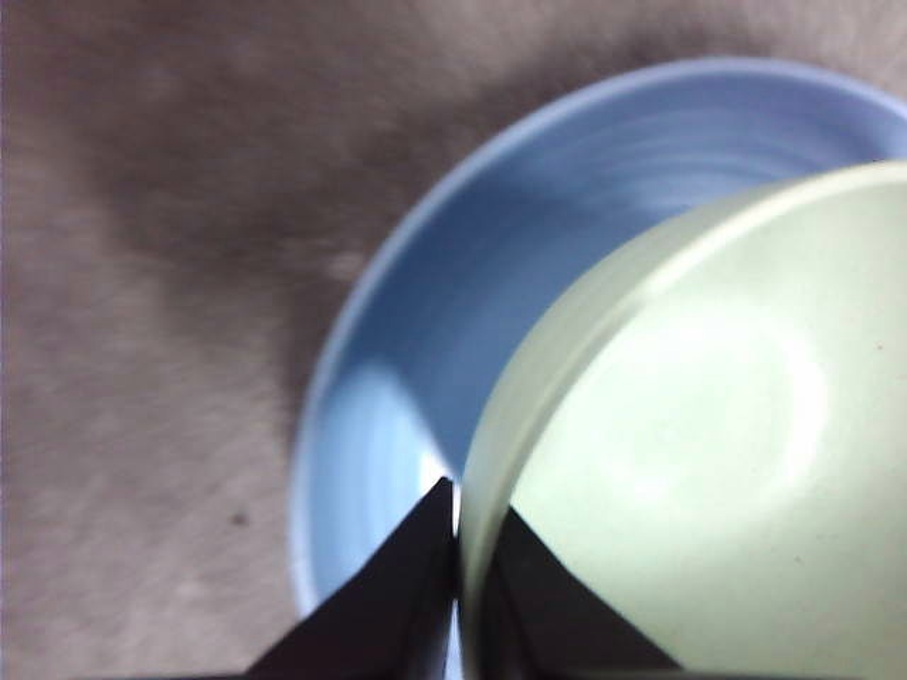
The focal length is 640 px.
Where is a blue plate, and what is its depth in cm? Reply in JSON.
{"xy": [654, 142], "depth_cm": 15.2}
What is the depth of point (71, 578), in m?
0.159
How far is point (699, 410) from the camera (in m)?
0.162
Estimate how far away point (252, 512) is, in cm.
16.4
